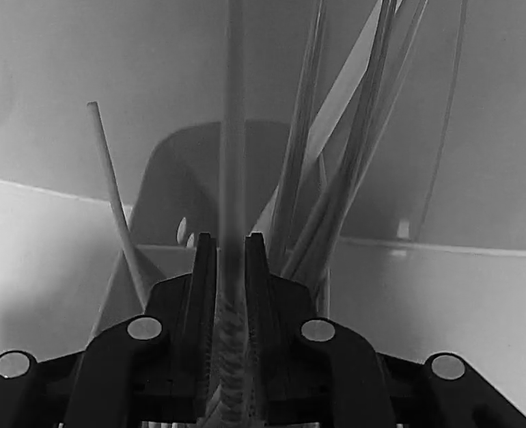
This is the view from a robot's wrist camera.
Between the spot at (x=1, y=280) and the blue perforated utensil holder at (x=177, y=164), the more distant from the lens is the spot at (x=1, y=280).
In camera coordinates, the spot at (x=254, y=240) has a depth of 5 inches.
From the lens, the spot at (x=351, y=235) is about 12 inches away.
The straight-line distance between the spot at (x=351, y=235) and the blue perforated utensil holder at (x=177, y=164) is 6 inches.
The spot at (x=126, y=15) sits 8 inches from the camera.
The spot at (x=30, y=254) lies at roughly 13 inches from the camera.
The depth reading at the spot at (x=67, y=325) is 11 inches.
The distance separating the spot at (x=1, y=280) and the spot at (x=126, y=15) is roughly 10 inches.
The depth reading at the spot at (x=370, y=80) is 5 inches.
